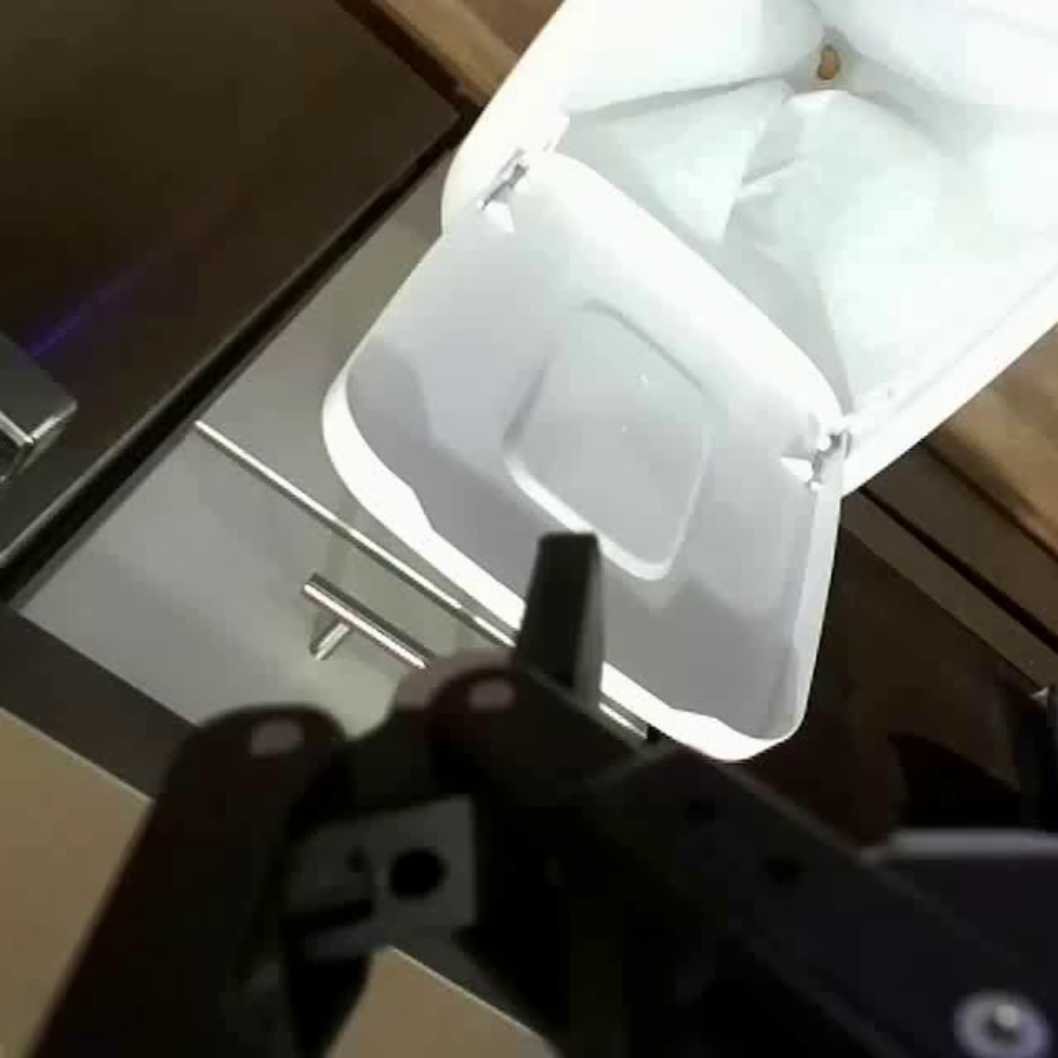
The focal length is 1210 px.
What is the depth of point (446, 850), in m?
0.11
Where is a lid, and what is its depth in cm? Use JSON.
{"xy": [573, 393], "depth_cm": 64.5}
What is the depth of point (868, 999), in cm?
7.2
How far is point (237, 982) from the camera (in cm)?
8.2
